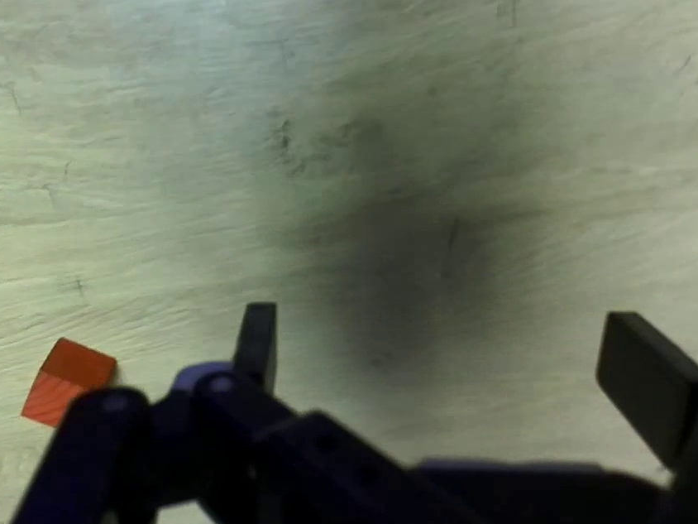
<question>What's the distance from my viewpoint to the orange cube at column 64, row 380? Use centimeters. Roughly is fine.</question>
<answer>Approximately 36 centimeters.</answer>
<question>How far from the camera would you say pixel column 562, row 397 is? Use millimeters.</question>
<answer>I'd say 450 millimeters.</answer>
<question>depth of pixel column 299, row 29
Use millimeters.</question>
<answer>Approximately 328 millimeters.</answer>
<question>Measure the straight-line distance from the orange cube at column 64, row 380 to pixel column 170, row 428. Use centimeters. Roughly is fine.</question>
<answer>Approximately 29 centimeters.</answer>
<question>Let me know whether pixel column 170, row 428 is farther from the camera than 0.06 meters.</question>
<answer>yes</answer>
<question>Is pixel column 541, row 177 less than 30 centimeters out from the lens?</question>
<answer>no</answer>
